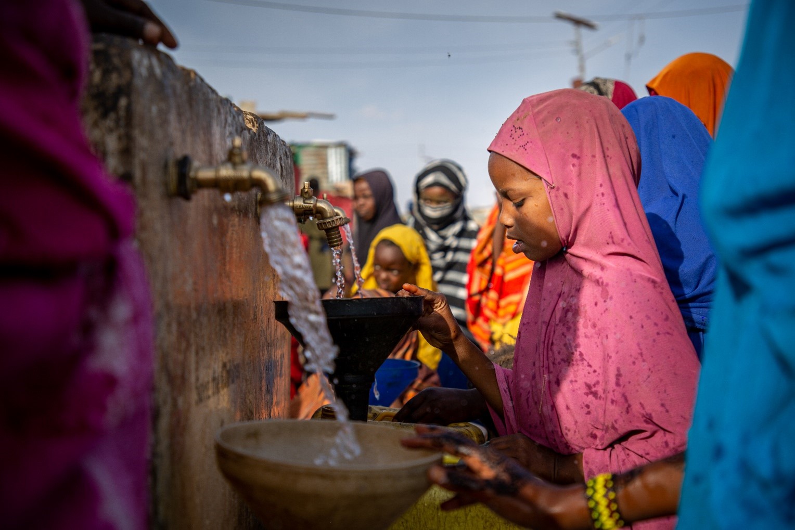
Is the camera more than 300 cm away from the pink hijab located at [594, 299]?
no
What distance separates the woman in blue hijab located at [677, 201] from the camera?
about 142.4 cm
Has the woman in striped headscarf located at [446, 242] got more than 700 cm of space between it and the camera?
no
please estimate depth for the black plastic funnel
about 130.7 cm
